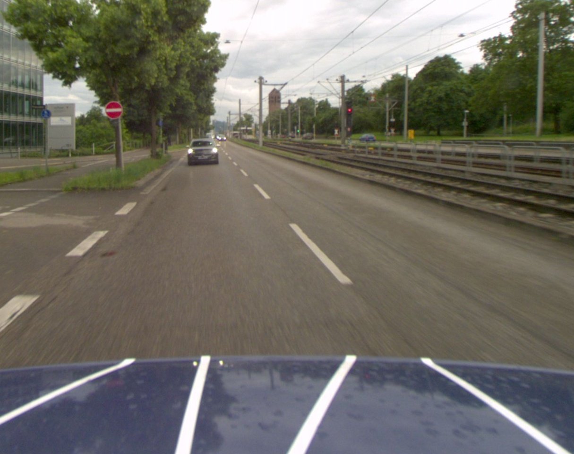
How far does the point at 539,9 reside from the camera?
46.5m

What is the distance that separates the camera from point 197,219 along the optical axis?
340 inches

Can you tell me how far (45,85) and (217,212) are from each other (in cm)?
5565

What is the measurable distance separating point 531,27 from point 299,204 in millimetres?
50984

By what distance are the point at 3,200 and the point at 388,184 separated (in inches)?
424

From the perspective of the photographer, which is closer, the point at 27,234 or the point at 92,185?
the point at 27,234

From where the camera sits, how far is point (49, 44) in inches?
479

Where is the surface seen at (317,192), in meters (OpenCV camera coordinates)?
(0.67, -0.87, 10.89)

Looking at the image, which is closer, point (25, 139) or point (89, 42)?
point (89, 42)

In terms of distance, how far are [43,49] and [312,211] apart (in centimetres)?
1209

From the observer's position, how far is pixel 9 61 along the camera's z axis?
142 feet

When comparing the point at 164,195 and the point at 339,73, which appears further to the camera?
the point at 339,73

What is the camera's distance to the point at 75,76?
12.4m

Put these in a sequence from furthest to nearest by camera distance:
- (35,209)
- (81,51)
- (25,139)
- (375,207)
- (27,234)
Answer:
(25,139) → (81,51) → (35,209) → (375,207) → (27,234)

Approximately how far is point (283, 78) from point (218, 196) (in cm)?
3691

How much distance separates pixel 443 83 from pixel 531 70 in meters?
33.6

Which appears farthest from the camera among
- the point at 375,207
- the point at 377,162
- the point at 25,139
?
the point at 25,139

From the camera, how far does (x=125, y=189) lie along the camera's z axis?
12360 millimetres

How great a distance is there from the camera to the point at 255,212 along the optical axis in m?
8.35

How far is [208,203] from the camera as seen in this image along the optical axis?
34.3 ft

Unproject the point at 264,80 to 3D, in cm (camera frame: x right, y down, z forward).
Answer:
(-254, -1570, 4495)

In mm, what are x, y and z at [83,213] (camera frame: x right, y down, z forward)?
(-4614, -229, 9196)

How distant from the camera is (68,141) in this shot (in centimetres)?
3470
